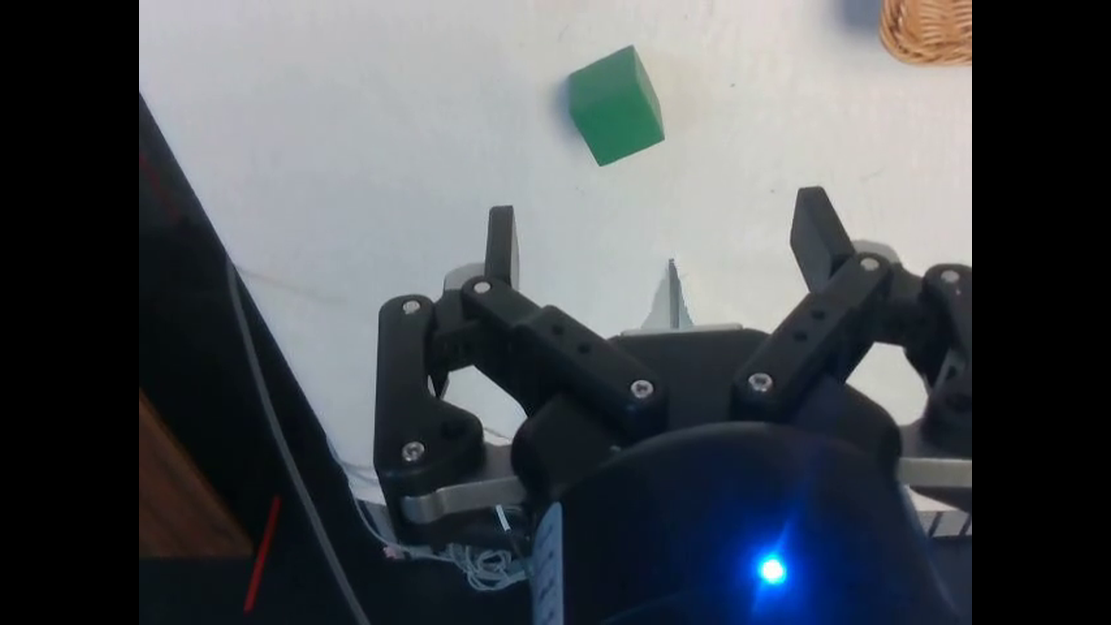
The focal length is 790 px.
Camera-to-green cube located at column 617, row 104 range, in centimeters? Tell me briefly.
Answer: Approximately 52.0 centimetres.
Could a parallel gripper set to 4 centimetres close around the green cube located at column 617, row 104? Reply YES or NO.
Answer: NO
